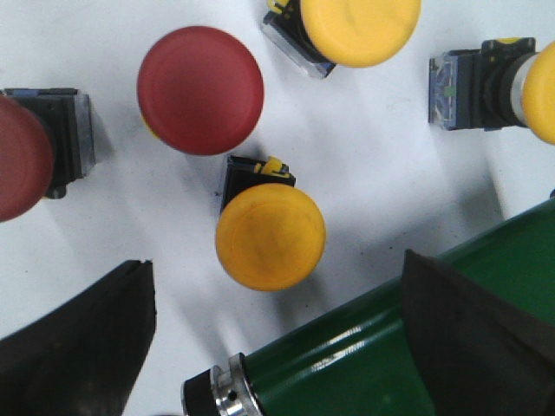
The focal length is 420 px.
### the yellow button seen at (270, 233) how wide
I need it in cm.
~3.7 cm

### how wide would u say the red button seen at (199, 84) is
I need it in cm.
~3.7 cm

### From where this photo was taken, how far away is the red button seen at (199, 84) in cm?
~12.7 cm

